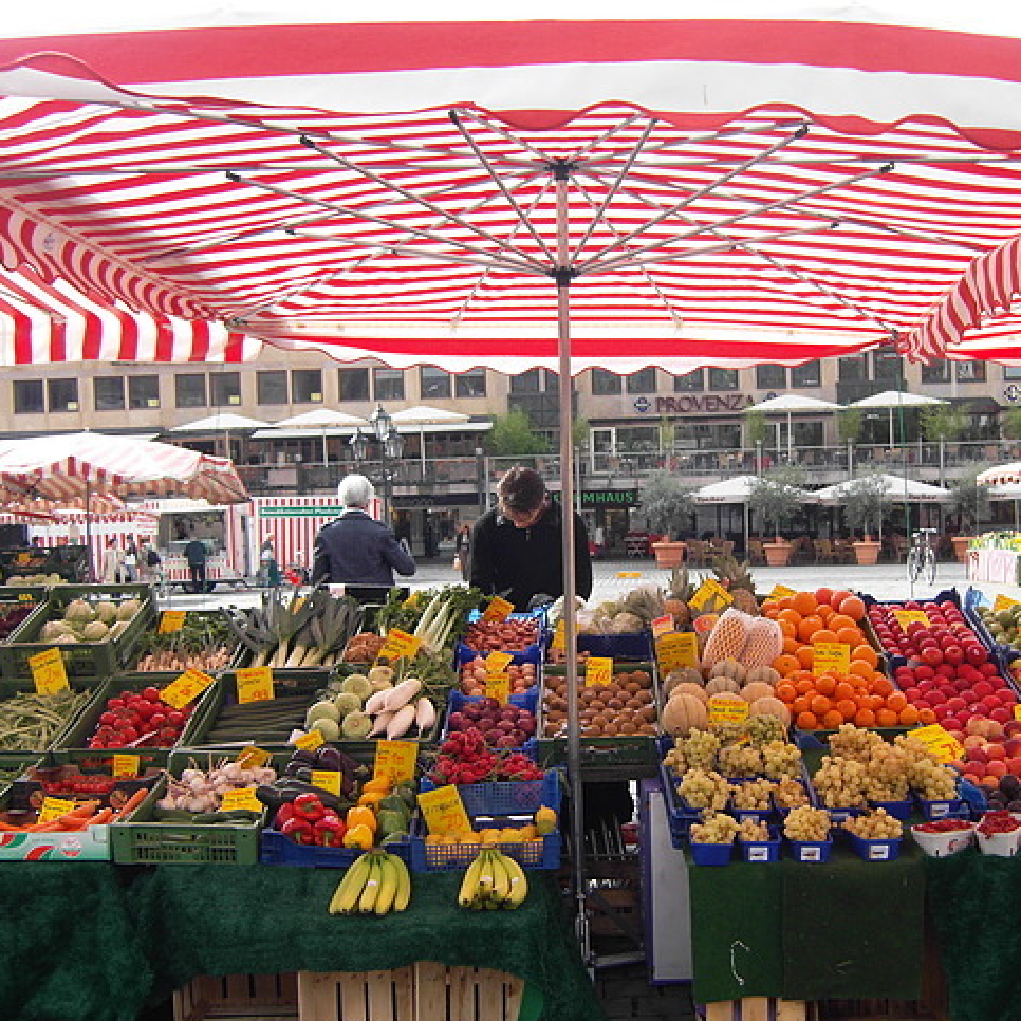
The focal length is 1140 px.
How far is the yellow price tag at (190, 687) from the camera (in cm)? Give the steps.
Endpoints: (166, 705), (205, 672)
Physical size ~ 21.1 cm
Apparent size = sqrt((205 - 166)**2 + (705 - 672)**2) = 51 px
Depth = focal length * physical size / apparent size = 1140 * 21.1 / 51 = 471.6 cm
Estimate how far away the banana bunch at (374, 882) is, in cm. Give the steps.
Endpoints: (330, 899), (410, 899)
Physical size ~ 25.3 cm
Apparent size = 410 - 330 = 80 px
Depth = focal length * physical size / apparent size = 1140 * 25.3 / 80 = 360.5 cm
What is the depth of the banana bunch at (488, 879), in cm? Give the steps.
Endpoints: (459, 888), (529, 888)
Physical size ~ 21.8 cm
Apparent size = 529 - 459 = 70 px
Depth = focal length * physical size / apparent size = 1140 * 21.8 / 70 = 355.0 cm
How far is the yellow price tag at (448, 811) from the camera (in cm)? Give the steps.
Endpoints: (435, 787), (453, 837)
Physical size ~ 17.5 cm
Apparent size = sqrt((453 - 435)**2 + (837 - 787)**2) = 53 px
Depth = focal length * physical size / apparent size = 1140 * 17.5 / 53 = 376.4 cm
